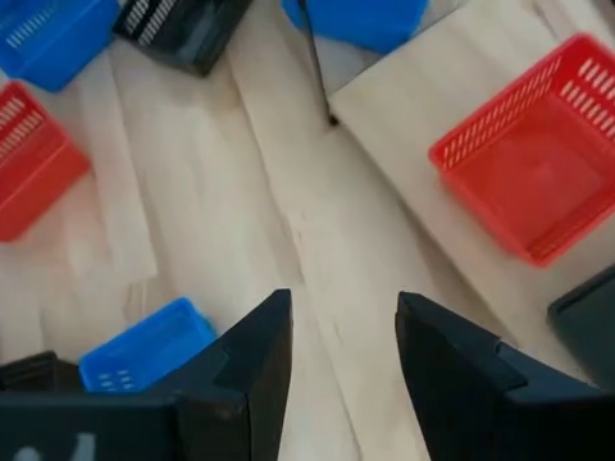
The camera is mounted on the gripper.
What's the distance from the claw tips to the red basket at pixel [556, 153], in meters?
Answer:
0.339 meters
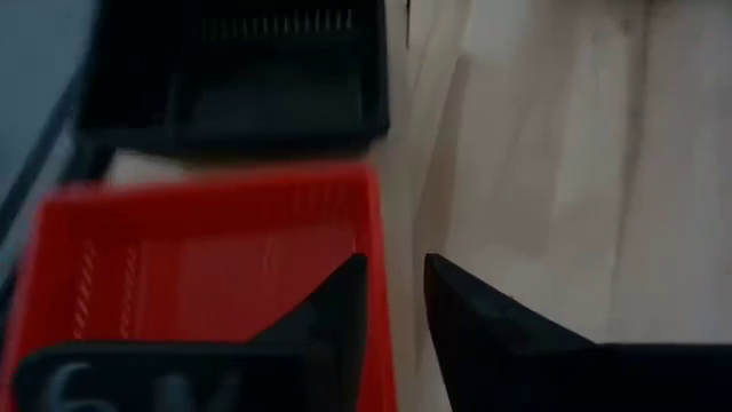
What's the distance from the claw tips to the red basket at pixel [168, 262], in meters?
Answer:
0.165 meters
